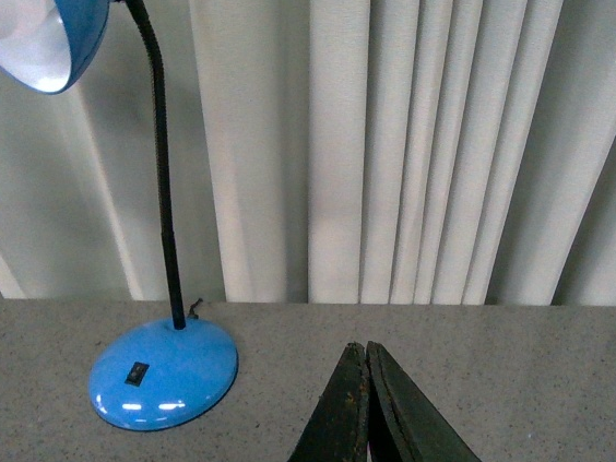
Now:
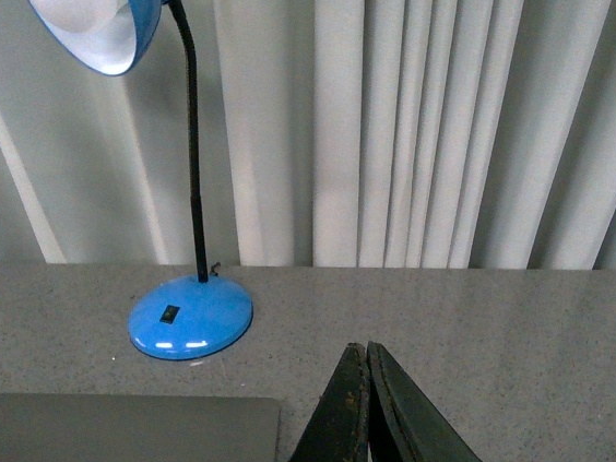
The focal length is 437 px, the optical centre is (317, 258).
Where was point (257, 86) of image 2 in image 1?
[241, 100]
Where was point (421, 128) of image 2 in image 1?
[435, 149]
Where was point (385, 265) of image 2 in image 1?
[390, 302]
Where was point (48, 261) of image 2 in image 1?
[5, 296]
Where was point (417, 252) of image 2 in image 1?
[428, 287]
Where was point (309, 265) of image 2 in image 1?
[304, 302]
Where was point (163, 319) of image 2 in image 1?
[129, 380]
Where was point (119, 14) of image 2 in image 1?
[52, 17]
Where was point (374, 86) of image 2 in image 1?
[380, 101]
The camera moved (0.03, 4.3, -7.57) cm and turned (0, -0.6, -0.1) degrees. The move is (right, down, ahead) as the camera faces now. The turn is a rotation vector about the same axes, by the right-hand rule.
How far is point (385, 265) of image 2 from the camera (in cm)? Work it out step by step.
Match in image 1: (390, 302)
Lens distortion: small
Corrected for the turn = (390, 302) rotated by (0, 0.6, 0.1) degrees = (395, 302)
Disparity in y = 302 - 265 = 37 px
Pixels from centre = 302 - 258 = 44 px
Depth = (focal length * move down - pixels from centre * move ahead) / disparity = (437 * 4.3 - 44 * (-7.57)) / 37 = (1879.1 - (-333.08)) / 37 = 2212.18 / 37 = 59.8 cm
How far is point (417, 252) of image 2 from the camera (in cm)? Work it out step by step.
Match in image 1: (428, 287)
Lens distortion: small
Corrected for the turn = (428, 287) rotated by (0, 0.6, 0.1) degrees = (433, 287)
Disparity in y = 287 - 252 = 35 px
Pixels from centre = 287 - 258 = 29 px
Depth = (focal length * move down - pixels from centre * move ahead) / disparity = (437 * 4.3 - 29 * (-7.57)) / 35 = (1879.1 - (-219.53)) / 35 = 2098.63 / 35 = 60.0 cm
